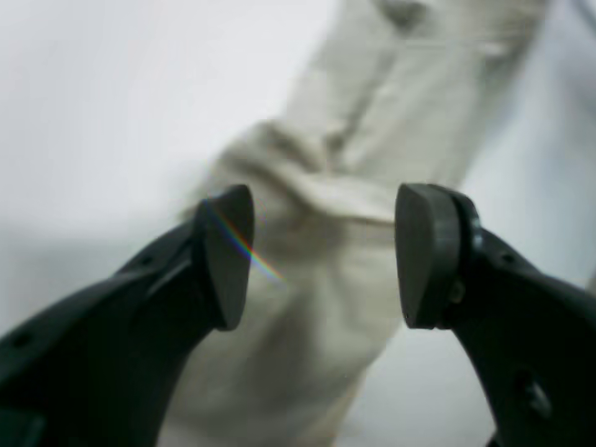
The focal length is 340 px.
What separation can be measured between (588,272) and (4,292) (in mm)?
386

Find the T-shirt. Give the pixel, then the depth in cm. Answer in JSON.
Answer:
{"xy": [364, 124], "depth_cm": 21.0}

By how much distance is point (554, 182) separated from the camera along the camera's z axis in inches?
8.36

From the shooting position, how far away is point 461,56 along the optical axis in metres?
0.209

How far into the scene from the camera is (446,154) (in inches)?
8.52

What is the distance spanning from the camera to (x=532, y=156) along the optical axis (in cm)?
21.3

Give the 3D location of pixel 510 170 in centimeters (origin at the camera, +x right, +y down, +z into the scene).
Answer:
(14.4, -3.6, 21.4)

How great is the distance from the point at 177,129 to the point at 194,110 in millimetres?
16

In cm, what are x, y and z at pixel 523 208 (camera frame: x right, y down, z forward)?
(15.3, -1.0, 21.4)

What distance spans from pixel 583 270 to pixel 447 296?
205mm

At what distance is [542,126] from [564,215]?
6.3 centimetres

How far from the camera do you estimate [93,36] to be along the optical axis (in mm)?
225

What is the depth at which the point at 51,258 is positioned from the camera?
228 mm

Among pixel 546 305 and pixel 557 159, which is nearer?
pixel 546 305

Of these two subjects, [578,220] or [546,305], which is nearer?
[546,305]

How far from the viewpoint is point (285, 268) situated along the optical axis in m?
0.215

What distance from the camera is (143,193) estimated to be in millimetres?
224
